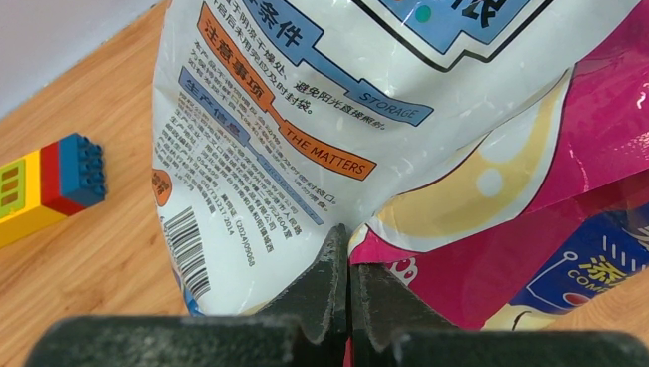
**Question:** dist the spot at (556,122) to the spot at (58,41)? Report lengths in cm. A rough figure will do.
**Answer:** 57 centimeters

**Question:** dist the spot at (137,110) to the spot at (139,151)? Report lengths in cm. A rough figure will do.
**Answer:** 5 centimeters

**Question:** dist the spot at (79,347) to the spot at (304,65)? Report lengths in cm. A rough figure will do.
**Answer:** 9 centimeters

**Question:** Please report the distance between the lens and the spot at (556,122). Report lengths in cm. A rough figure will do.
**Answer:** 9 centimeters

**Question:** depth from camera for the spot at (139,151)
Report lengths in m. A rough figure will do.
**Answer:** 0.43 meters

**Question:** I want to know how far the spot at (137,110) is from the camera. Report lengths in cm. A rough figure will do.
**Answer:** 46 centimeters

